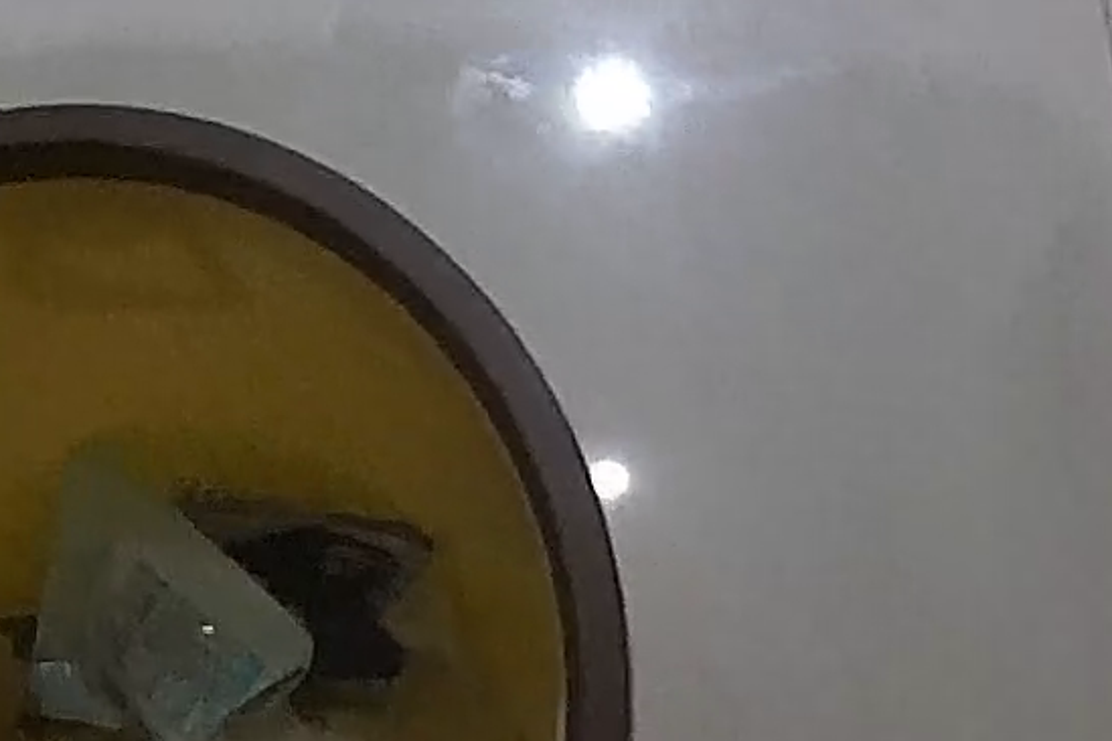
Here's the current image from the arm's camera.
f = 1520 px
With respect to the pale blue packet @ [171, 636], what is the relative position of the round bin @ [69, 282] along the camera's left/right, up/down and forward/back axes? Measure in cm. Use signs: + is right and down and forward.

[-0.7, -9.2, -10.9]

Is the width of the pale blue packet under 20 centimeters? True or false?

True

